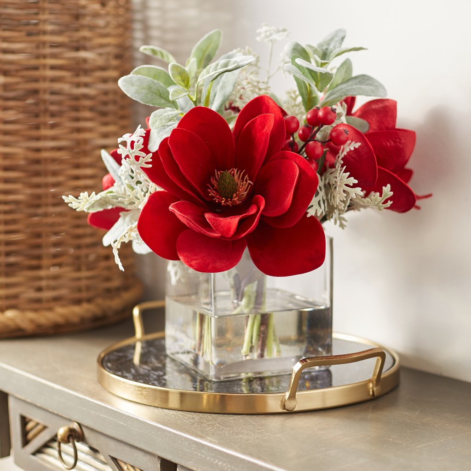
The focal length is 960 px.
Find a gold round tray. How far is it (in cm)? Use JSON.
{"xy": [249, 393], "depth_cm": 83.2}
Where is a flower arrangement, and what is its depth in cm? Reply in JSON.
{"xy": [249, 183], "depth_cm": 82.8}
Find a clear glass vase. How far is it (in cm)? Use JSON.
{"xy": [247, 318], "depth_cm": 86.9}
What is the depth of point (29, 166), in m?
1.098
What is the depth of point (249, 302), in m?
0.889
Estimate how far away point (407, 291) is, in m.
0.966
